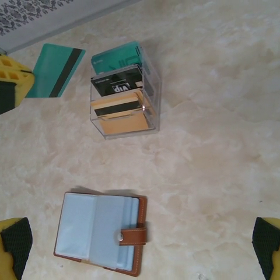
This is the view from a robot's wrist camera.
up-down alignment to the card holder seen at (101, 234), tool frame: 0.193 m down
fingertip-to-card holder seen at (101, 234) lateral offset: 0.058 m left
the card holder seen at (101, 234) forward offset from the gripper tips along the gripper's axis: 0.174 m
